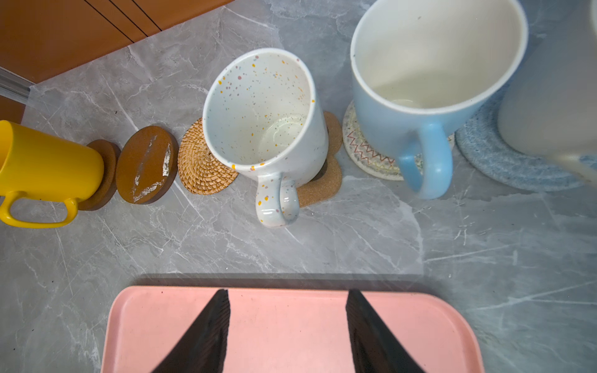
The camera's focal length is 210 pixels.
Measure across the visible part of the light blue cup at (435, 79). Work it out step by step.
Real span ≈ 7.7 cm
Endpoints: (354, 33), (480, 105)
Span in the image = √((480 - 354)² + (105 - 33)²) = 145 px
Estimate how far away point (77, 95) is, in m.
0.42
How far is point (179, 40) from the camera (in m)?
0.36
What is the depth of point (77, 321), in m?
0.29
